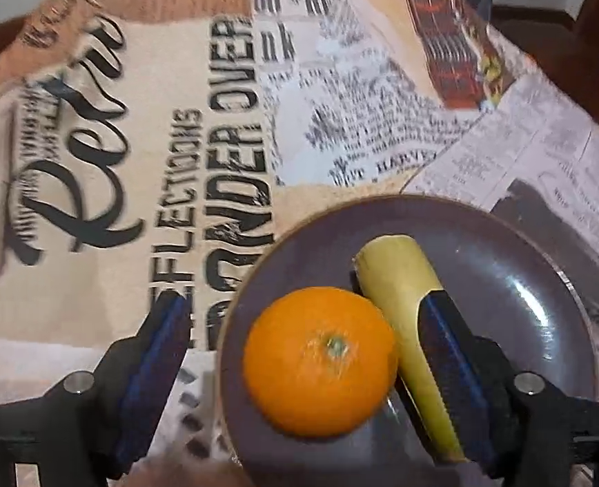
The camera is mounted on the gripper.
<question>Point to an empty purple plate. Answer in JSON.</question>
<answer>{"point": null}</answer>
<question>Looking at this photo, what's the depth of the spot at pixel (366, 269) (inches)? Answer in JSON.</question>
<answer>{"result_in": 7.9}</answer>
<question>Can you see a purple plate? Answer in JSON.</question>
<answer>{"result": true}</answer>
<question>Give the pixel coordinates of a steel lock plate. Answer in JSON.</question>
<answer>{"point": null}</answer>
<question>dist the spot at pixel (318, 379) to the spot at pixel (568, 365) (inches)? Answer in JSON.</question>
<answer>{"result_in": 5.6}</answer>
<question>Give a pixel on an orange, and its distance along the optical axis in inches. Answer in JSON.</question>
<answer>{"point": [318, 370], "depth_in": 6.0}</answer>
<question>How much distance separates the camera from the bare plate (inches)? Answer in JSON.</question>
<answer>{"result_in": null}</answer>
